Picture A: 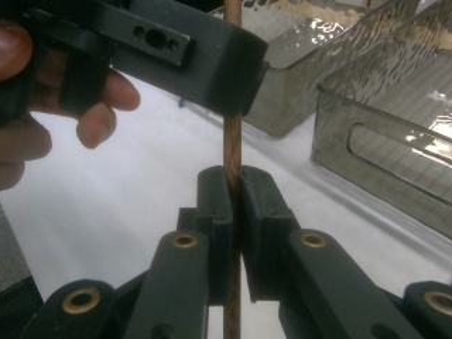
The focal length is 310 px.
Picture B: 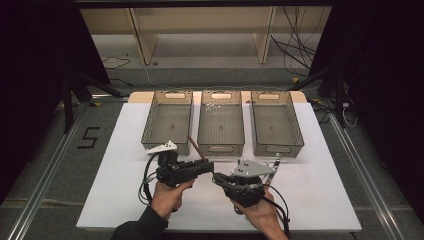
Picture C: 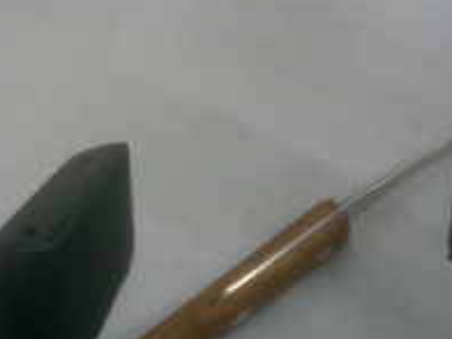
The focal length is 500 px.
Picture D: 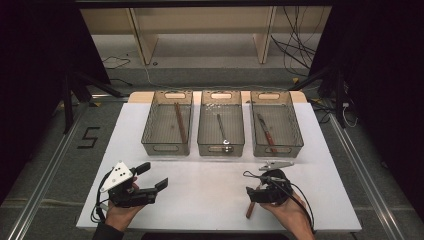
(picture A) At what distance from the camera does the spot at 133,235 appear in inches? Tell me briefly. Around 9.7 inches.
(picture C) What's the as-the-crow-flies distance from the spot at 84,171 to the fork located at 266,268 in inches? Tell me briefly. Just about 2.3 inches.
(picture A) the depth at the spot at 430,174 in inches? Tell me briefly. Looks like 8.4 inches.
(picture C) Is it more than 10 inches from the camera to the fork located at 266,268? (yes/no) no
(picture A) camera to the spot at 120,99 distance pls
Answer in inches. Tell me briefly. It's about 5.9 inches away.
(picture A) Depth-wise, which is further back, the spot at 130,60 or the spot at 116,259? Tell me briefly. It's the spot at 116,259.
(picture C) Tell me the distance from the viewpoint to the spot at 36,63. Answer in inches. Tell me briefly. Close to 6.7 inches.
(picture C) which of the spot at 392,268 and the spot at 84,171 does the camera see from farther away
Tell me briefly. The spot at 392,268.
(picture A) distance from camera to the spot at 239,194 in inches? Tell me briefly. Roughly 3.4 inches.
